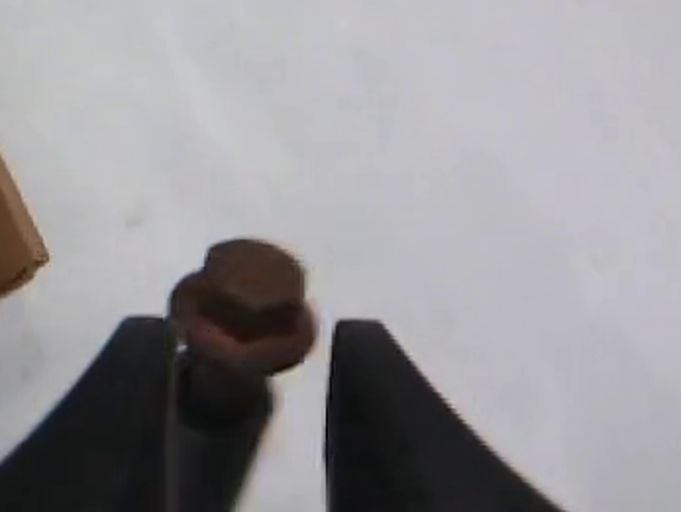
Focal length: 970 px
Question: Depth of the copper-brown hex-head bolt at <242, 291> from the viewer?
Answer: 122 mm

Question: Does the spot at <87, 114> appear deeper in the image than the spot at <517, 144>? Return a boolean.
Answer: false

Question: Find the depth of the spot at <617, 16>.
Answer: 677 mm

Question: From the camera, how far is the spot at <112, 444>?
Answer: 87 mm

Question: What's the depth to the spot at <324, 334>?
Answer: 410 mm

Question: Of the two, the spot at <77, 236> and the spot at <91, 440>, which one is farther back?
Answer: the spot at <77, 236>

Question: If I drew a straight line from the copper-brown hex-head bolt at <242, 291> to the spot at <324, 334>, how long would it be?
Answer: 290 mm

